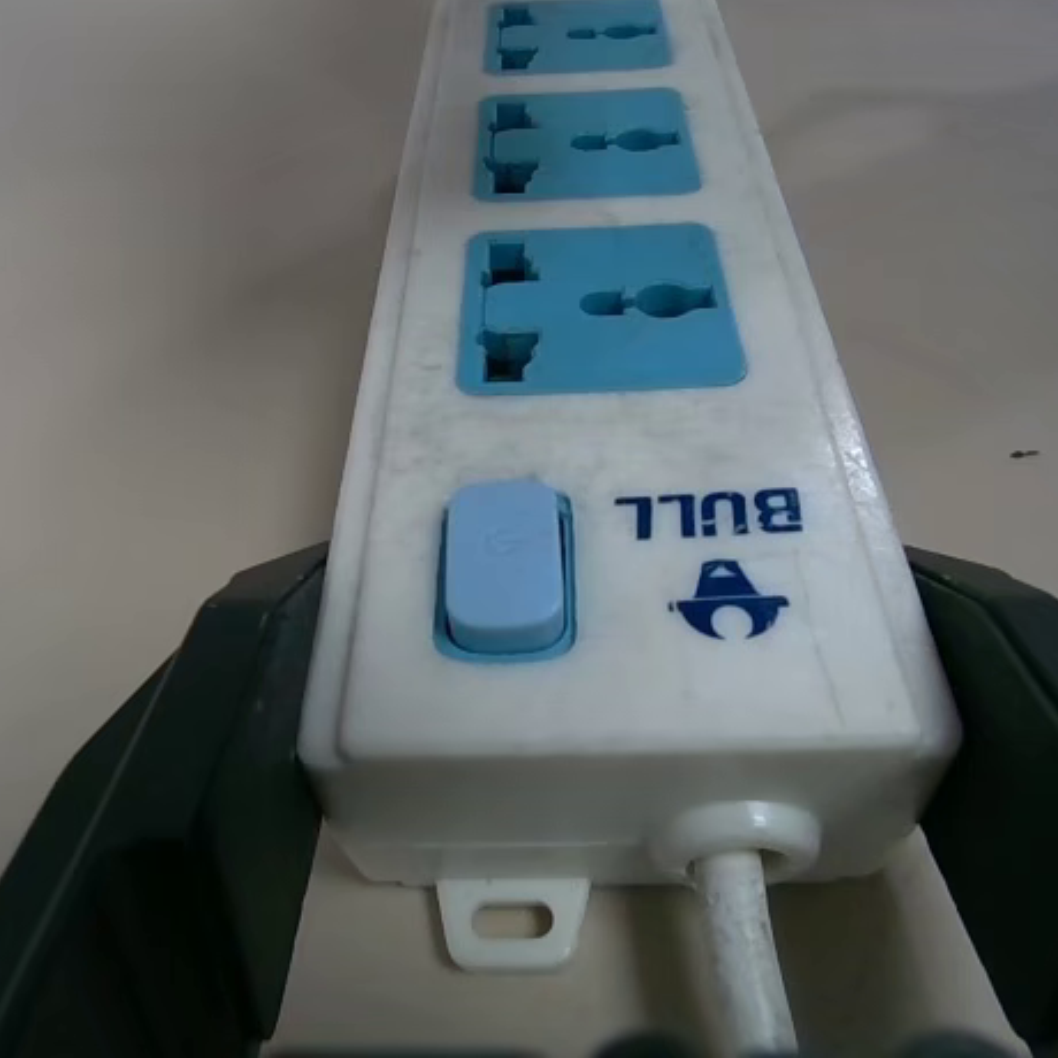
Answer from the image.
> Grasp planning: width of the power strip at (624, 649)?
5.8 cm
> What's the range from the camera to the power strip at (624, 649)?
7.6 cm
> Where along the depth axis is the blue switch at (502, 580), counting from the camera?
7.7 cm
> width of the blue switch at (502, 580)?
1.0 cm
